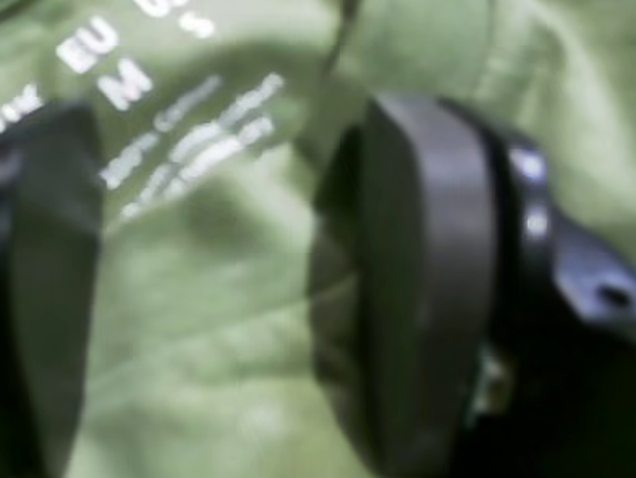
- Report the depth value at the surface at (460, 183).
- 9.0 centimetres
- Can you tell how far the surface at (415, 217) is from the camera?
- 9.3 centimetres
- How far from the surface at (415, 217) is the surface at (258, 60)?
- 4.4 centimetres
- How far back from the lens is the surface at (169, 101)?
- 12.2 centimetres
